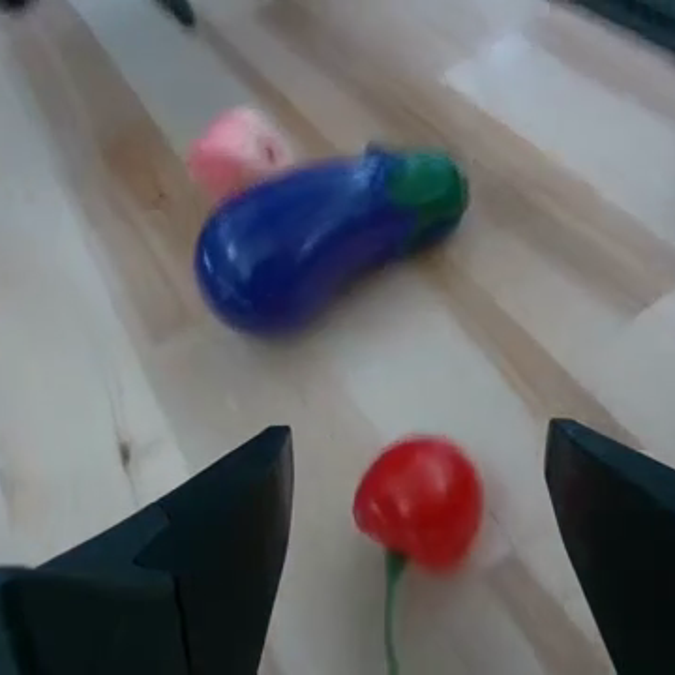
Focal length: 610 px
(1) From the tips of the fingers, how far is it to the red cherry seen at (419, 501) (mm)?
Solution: 14 mm away.
